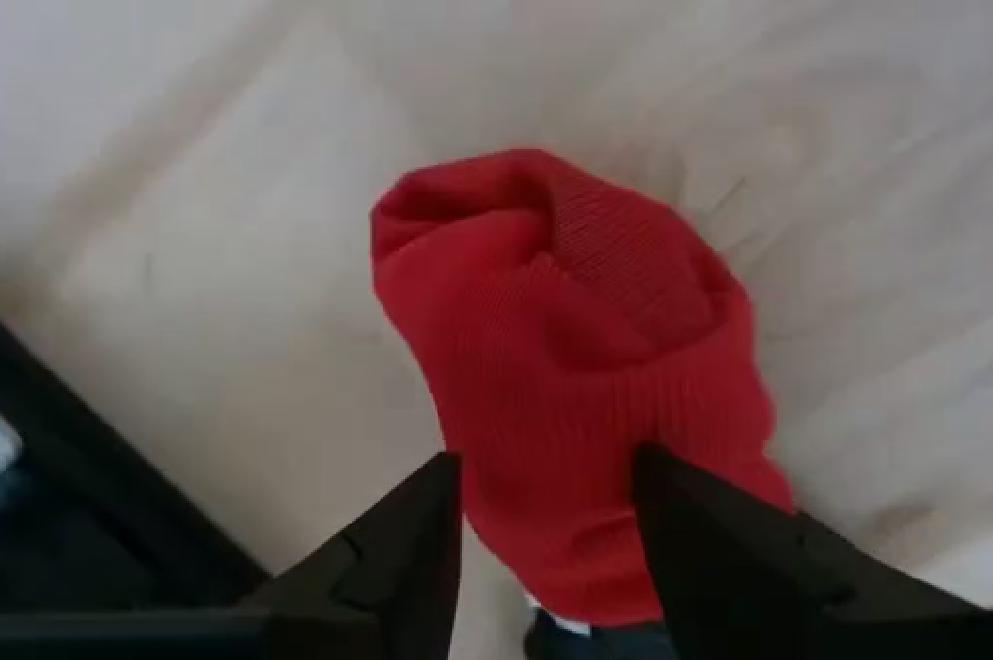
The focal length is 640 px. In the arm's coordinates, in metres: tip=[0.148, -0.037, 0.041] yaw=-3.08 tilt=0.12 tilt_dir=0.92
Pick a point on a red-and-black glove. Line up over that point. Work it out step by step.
Red-and-black glove: pixel (577, 374)
Where the gripper would land: (542, 470)
Offset right in the picture ≈ 0.005 m
Offset up in the picture ≈ 0.017 m
Picture right, in the arm's axes = (cos(yaw), sin(yaw)) = (cos(-3.08), sin(-3.08)) = (-0.998, -0.062)
Picture up, in the arm's axes = (-sin(yaw), cos(yaw)) = (0.062, -0.998)
Move = offset right × picture right + offset up × picture up = 0.005 × (-0.998, -0.062) + 0.017 × (0.062, -0.998) = (-0.004, -0.017) m
Target = tip + move = (0.148, -0.037) + (-0.004, -0.017) = (0.144, -0.054) m
Length of the move = √((-0.004)² + (-0.017)²) = 0.017 m
Lined up to begin with (within 0.02 m)? 0.017 < 0.02, so yes
